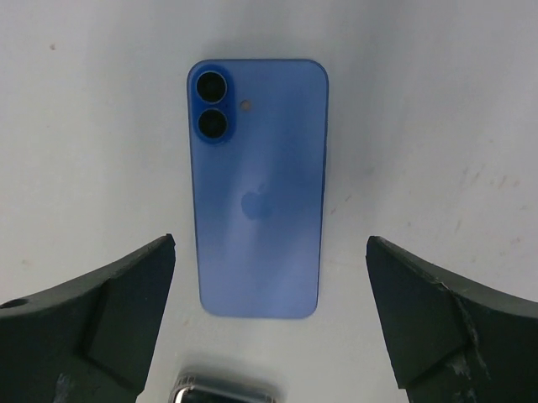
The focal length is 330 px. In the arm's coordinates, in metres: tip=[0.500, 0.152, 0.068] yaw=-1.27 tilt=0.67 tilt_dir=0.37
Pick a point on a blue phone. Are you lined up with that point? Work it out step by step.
Blue phone: at (258, 111)
Where the gripper would land, going straight down: (273, 222)
Gap right in the picture ≈ -0.007 m
Gap up in the picture ≈ 0.059 m
Picture right, in the arm's axes = (cos(yaw), sin(yaw)) = (cos(-1.27), sin(-1.27)) = (0.296, -0.955)
Picture up, in the arm's axes = (-sin(yaw), cos(yaw)) = (0.955, 0.296)
Move = gap right * picture right + gap up * picture up = -0.007 * (0.296, -0.955) + 0.059 * (0.955, 0.296) = (0.054, 0.024) m
Goal = tip + move = (0.500, 0.152) + (0.054, 0.024) = (0.554, 0.176) m
Length of the move = sqrt(0.054^2 + 0.024^2) = 0.059 m
Lined up (within 0.02 m)? 0.059 >= 0.02, so no
